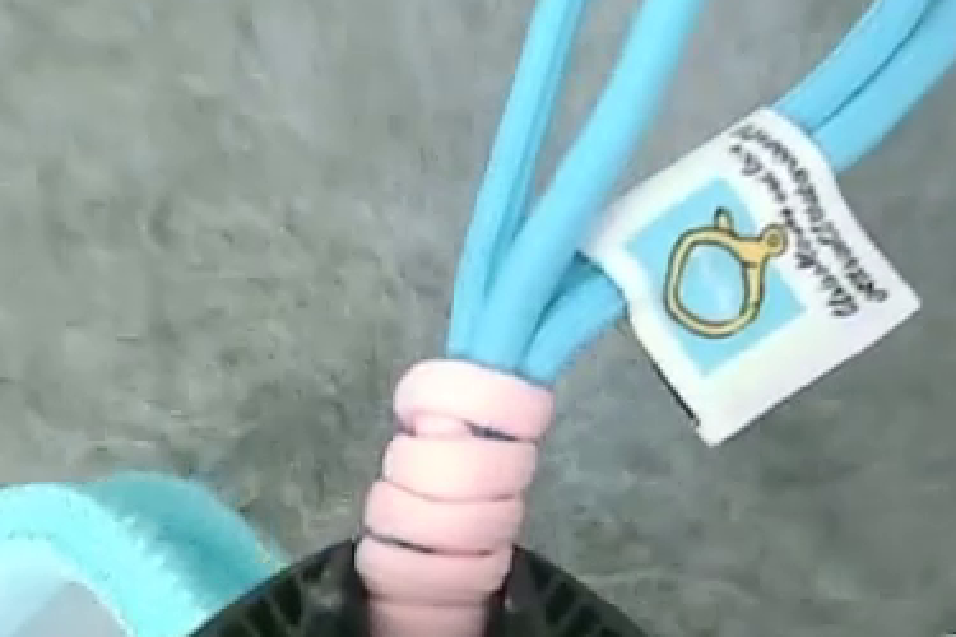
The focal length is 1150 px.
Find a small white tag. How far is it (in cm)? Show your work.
Pixel: (748, 273)
Edge pixels: (678, 163), (816, 378)
Size in the image = sqrt((816 - 678)^2 + (378 - 163)^2) = 255 px
Physical size ≈ 2.8 cm
Depth = focal length * physical size / size in the image = 1150 * 2.8 / 255 = 12.6 cm
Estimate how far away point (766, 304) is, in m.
0.123
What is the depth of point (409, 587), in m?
0.125
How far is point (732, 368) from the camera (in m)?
0.124
